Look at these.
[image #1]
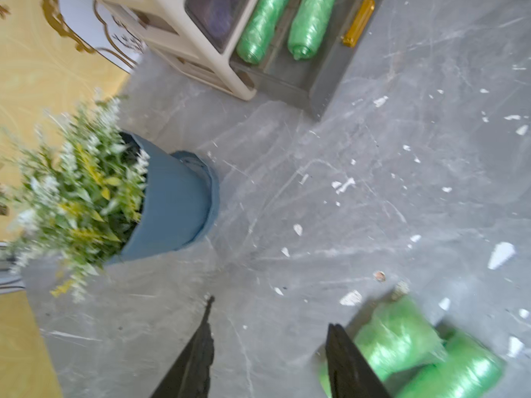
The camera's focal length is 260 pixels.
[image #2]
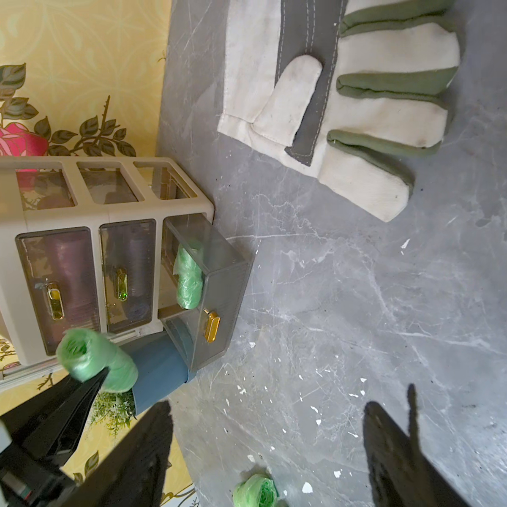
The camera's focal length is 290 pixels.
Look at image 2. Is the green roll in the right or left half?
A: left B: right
A
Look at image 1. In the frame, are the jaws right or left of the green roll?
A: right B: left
B
